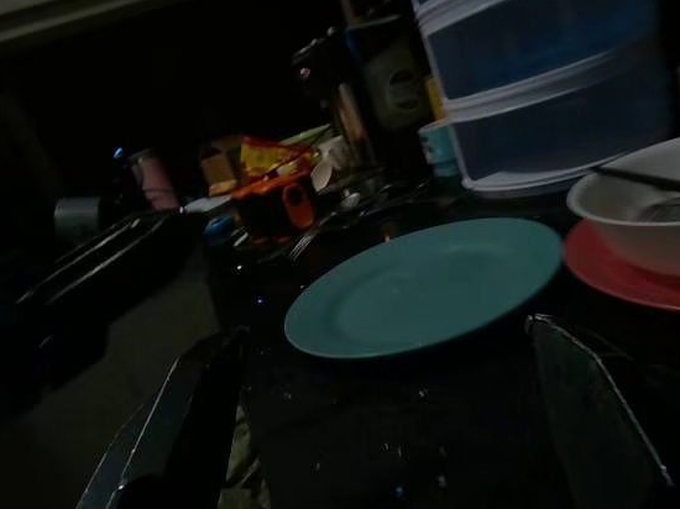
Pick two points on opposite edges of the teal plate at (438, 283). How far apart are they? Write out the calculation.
Physical size ≈ 20.3 cm
Edge pixels: (285, 332), (560, 246)
Size in the image = sqrt((560 - 285)^2 + (332 - 246)^2) = 288 px
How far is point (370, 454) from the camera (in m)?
0.239
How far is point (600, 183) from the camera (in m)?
0.335
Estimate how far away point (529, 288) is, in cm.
30.6
